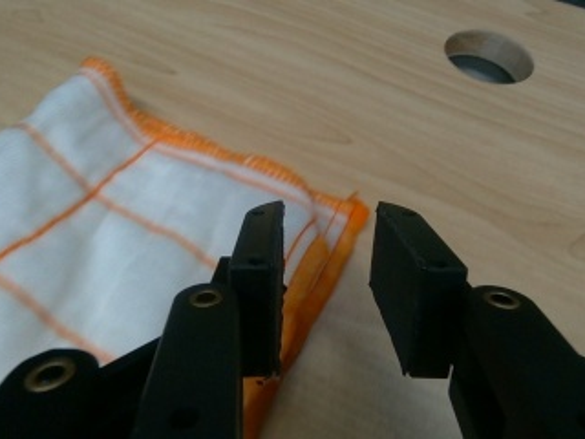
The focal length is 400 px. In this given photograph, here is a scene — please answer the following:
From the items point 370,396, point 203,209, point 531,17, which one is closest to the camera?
point 370,396

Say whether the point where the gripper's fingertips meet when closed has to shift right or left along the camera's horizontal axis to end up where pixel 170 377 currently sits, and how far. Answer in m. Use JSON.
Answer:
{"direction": "left", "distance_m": 0.025}

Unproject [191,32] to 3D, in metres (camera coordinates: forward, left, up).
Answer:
(0.222, 0.057, 0.105)

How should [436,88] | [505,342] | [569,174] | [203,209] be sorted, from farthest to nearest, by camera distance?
[436,88], [569,174], [203,209], [505,342]

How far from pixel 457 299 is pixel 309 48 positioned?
7.22 inches

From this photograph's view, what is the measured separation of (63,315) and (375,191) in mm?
125

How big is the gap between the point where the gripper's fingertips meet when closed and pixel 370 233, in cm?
4.9

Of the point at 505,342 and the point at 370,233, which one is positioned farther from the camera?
the point at 370,233

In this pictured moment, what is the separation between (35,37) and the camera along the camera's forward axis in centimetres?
21.3

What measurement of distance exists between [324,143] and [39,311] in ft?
0.420

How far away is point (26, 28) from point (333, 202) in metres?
0.200

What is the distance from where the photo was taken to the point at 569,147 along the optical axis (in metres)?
0.189

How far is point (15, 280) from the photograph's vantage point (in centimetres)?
13.0

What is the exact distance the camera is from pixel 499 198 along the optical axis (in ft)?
0.556

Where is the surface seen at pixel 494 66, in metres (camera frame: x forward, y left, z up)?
(0.244, -0.125, 0.094)

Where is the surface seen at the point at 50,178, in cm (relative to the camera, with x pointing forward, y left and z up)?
(14.9, 9.2, 1.6)

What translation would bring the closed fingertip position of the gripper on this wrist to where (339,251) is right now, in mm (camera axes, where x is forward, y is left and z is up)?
(38, -10, -4)

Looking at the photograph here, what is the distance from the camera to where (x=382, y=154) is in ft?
0.589

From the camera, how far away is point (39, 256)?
5.33 inches

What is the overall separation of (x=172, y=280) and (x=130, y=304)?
0.045 feet

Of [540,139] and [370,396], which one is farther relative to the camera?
[540,139]

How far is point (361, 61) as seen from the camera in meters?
0.216

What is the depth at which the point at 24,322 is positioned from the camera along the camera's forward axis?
120 millimetres

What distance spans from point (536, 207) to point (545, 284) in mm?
36

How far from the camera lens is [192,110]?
7.41 inches

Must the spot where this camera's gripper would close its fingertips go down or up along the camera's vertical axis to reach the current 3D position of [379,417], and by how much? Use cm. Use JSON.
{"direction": "down", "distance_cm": 5.2}
